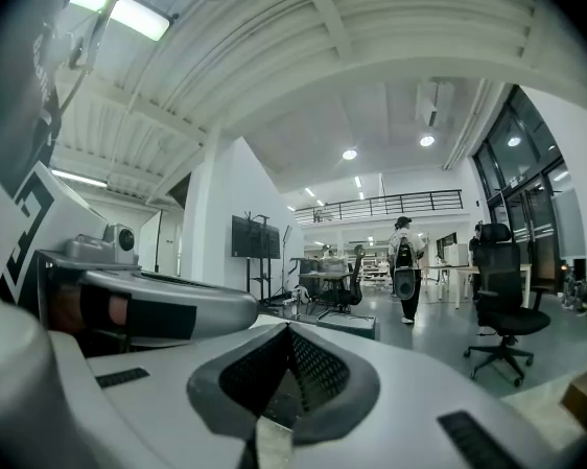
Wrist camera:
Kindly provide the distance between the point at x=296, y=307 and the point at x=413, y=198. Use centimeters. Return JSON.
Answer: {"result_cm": 689.9}
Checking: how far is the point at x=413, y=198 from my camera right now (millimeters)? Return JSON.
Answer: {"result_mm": 5479}
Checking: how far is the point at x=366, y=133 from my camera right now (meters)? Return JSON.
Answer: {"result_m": 5.100}
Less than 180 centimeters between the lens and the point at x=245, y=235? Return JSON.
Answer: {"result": false}
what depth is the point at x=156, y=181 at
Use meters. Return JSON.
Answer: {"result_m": 2.509}
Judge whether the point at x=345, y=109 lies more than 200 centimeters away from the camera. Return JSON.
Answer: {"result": true}
